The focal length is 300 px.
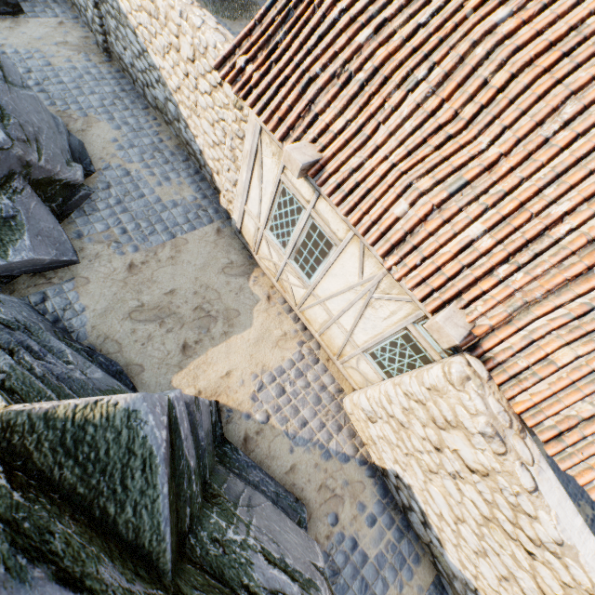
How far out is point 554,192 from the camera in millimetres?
3297

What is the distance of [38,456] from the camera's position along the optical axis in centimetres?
243

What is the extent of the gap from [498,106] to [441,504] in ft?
17.6

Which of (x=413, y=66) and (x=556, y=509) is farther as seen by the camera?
(x=413, y=66)

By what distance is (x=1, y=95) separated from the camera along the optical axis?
4.68 meters

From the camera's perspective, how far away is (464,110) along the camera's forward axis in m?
3.60

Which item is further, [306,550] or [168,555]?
[306,550]

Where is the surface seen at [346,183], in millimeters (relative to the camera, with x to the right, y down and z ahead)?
(666, -1554, 4059)

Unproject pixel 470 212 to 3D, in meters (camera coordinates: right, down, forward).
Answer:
(2.10, -1.03, 3.60)

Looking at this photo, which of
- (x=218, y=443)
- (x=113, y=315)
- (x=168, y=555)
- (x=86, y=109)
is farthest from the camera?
(x=86, y=109)

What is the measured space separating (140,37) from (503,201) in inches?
324

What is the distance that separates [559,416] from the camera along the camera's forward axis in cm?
335

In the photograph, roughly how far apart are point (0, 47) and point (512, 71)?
11.2m

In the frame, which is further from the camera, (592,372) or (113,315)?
(113,315)

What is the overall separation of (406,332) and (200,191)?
5796 mm

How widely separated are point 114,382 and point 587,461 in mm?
6013

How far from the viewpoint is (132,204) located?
6539mm

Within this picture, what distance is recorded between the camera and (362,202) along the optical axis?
400 centimetres

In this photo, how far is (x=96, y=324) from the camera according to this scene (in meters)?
5.28

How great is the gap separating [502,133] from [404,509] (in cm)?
600

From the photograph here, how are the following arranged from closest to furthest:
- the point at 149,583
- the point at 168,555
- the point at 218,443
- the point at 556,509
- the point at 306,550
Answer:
the point at 149,583, the point at 168,555, the point at 556,509, the point at 306,550, the point at 218,443

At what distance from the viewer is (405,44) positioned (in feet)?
12.5

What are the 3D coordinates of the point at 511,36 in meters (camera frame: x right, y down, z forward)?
(2.48, -3.02, 3.44)
